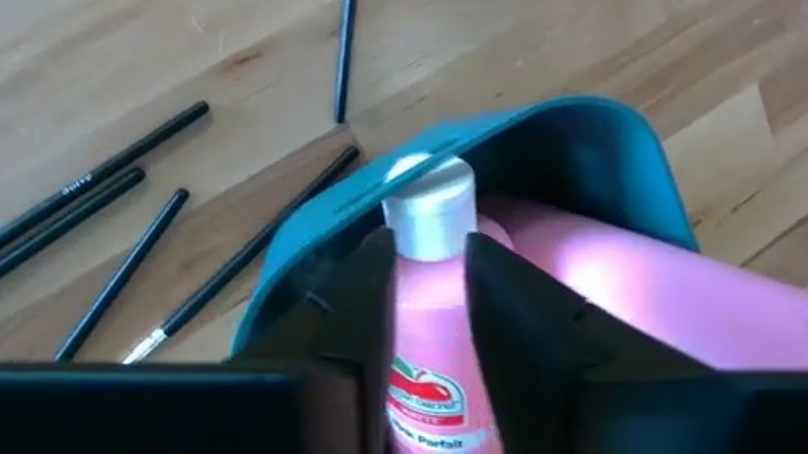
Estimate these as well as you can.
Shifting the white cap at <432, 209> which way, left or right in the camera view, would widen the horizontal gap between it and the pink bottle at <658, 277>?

left

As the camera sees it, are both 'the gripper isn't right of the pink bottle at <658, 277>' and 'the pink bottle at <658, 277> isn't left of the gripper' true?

yes

